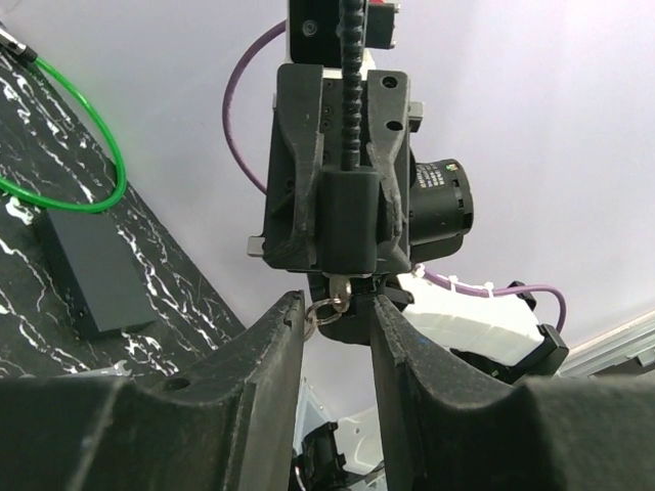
Q1. Order pixel (59, 38) and pixel (531, 330) by distance to the camera: which is closest?
A1. pixel (531, 330)

Q2. Can you tell how far pixel (428, 125) is from the camera? No need to be exact.
A2. 28 inches

Q3. Where along the depth axis is pixel (326, 64), counting from the camera? No need to be exact.
A3. 10 inches

